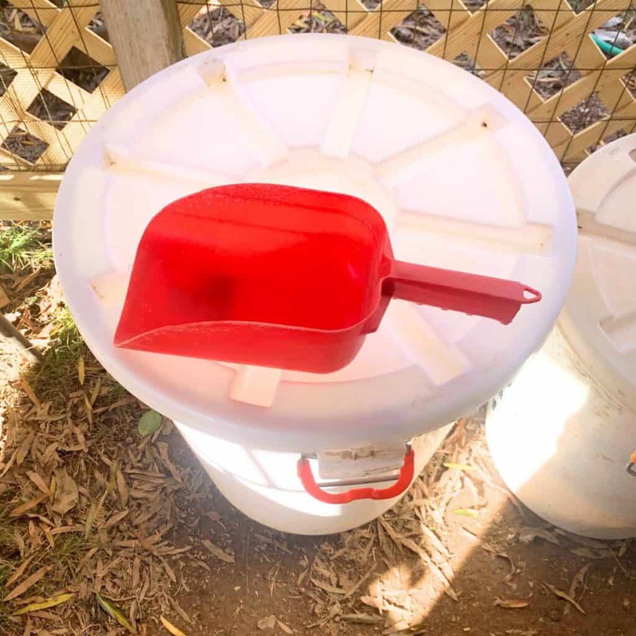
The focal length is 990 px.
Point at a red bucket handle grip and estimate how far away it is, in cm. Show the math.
Location: (358, 492)
Edge pixels: (305, 487), (412, 480)
Apparent size = √((412 - 305)² + (487 - 480)²) = 107 px
Actual size ≈ 10.7 cm
Depth = focal length · actual size / apparent size = 990 · 10.7 / 107 = 99.0 cm
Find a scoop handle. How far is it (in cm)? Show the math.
Location: (459, 291)
Edge pixels: (386, 279), (538, 301)
Apparent size = √((538 - 386)² + (301 - 279)²) = 154 px
Actual size ≈ 12.9 cm
Depth = focal length · actual size / apparent size = 990 · 12.9 / 154 = 82.9 cm
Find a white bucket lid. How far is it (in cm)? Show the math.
Location: (333, 145)
Edge pixels: (58, 199), (573, 252)
Apparent size = √((573 - 58)² + (252 - 199)²) = 518 px
Actual size ≈ 49.7 cm
Depth = focal length · actual size / apparent size = 990 · 49.7 / 518 = 95.0 cm
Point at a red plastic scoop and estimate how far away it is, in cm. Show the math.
Location: (283, 279)
Edge pixels: (130, 279), (537, 292)
Apparent size = √((537 - 130)² + (292 - 279)²) = 407 px
Actual size ≈ 36.0 cm
Depth = focal length · actual size / apparent size = 990 · 36.0 / 407 = 87.6 cm
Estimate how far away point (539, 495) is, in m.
1.305
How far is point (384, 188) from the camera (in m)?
0.958
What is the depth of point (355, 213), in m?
0.885
